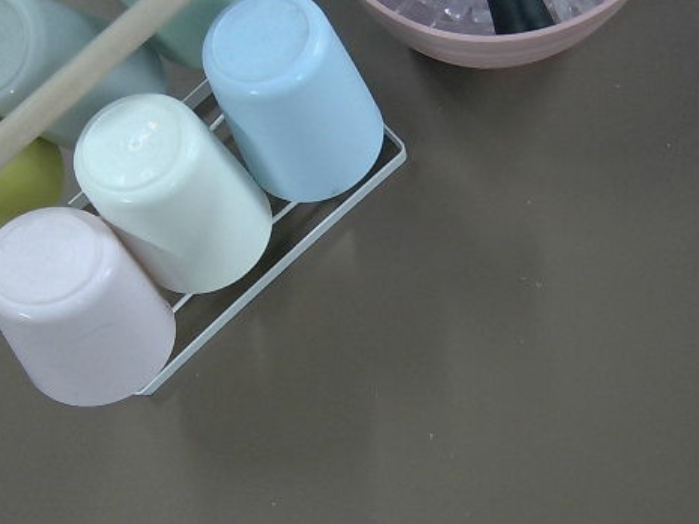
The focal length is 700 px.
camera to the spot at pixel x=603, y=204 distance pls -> approximately 42.0cm
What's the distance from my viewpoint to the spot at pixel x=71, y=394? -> approximately 34.0cm
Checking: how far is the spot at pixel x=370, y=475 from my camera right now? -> approximately 41.1cm
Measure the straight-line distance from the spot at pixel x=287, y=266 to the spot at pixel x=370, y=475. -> approximately 13.9cm
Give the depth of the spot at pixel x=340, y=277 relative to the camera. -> approximately 44.0cm
